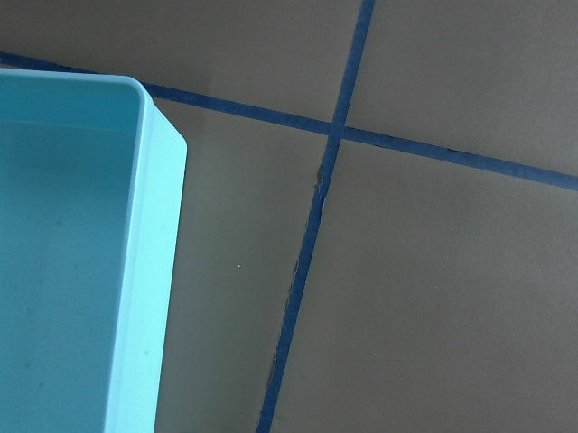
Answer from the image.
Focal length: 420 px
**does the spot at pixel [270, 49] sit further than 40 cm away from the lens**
no

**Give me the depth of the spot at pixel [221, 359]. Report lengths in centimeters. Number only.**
32.7

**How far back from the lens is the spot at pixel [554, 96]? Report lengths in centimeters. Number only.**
31.7

